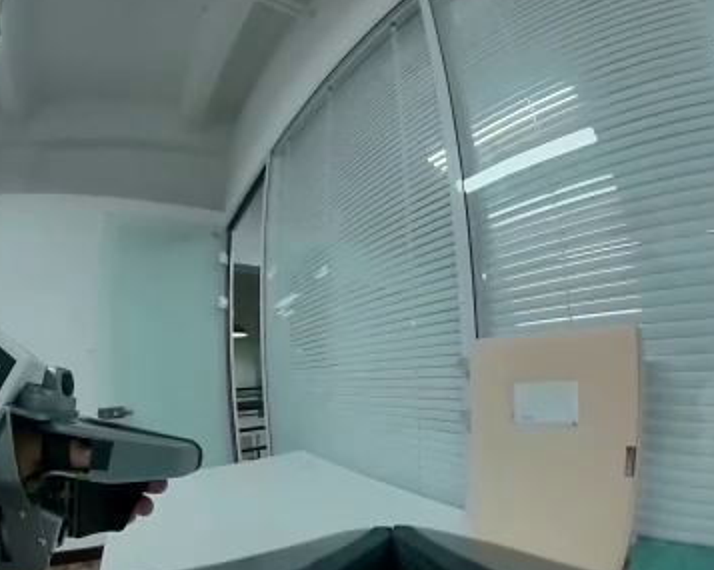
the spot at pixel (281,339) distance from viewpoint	125.1 cm
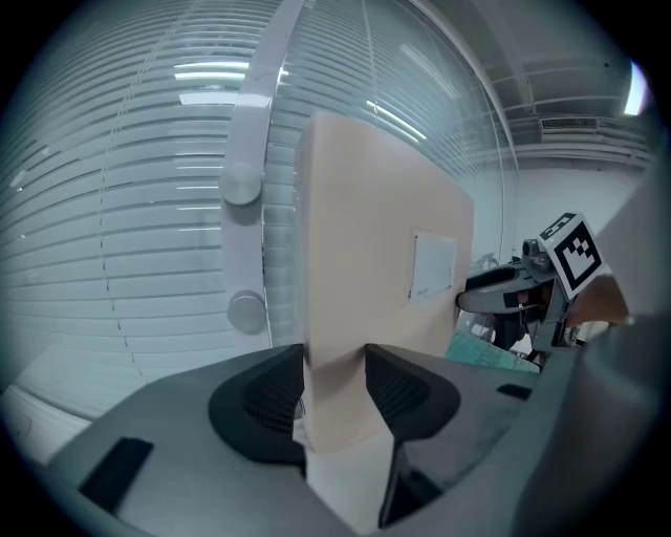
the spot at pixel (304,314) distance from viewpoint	9.2 cm
